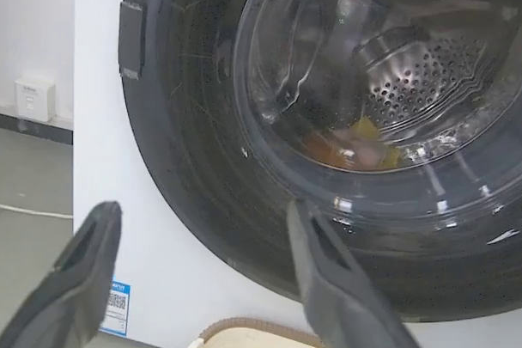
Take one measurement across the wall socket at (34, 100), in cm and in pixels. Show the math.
Physical size ≈ 11.1 cm
Opposite edges: (34, 78), (34, 120)
Apparent size = 120 - 78 = 42 px
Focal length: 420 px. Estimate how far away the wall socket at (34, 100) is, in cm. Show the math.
Depth = focal length × physical size / apparent size = 420 × 11.1 / 42 = 111.0 cm
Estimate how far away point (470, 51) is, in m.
0.375
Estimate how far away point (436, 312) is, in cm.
42.6
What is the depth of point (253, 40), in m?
0.391
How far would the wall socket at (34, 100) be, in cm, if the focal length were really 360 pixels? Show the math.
Depth = focal length × physical size / apparent size = 360 × 11.1 / 42 = 95.1 cm
